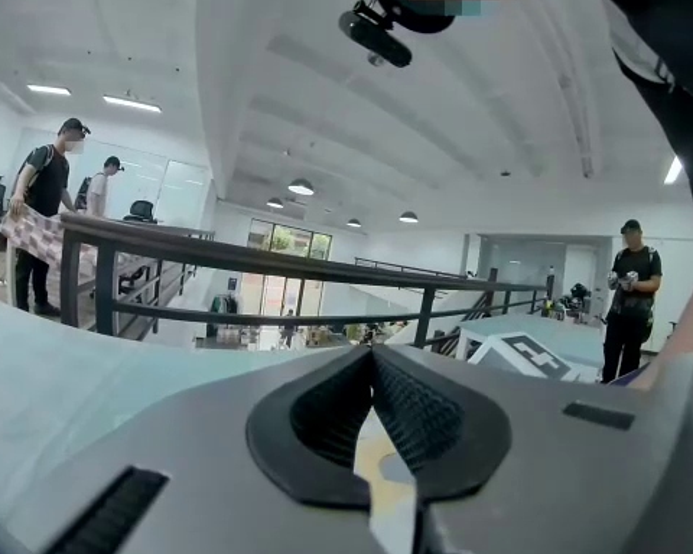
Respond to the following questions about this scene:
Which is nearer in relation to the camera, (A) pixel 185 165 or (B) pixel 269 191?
(A) pixel 185 165

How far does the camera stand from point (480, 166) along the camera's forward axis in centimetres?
421.3

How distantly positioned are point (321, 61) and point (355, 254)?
17.580 feet

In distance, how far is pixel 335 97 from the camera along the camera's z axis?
115.94 inches

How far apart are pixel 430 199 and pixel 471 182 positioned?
1283 mm

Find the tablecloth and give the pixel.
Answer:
[42,378]

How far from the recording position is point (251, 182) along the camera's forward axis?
19.652 feet

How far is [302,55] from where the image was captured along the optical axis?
2.13 metres

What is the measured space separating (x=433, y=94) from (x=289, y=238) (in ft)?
17.55

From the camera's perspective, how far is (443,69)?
189.6cm

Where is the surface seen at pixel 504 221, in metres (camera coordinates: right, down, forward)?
(3.888, -1.274, 4.416)

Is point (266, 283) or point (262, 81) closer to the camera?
point (262, 81)

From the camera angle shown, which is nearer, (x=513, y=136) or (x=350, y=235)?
(x=513, y=136)

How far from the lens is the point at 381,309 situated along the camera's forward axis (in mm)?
7107

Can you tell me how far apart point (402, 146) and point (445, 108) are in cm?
146.3

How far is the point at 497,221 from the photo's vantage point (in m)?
4.54

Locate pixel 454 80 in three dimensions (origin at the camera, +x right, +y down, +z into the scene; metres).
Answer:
(1.442, -2.680, 2.017)

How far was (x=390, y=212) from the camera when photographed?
21.585 ft
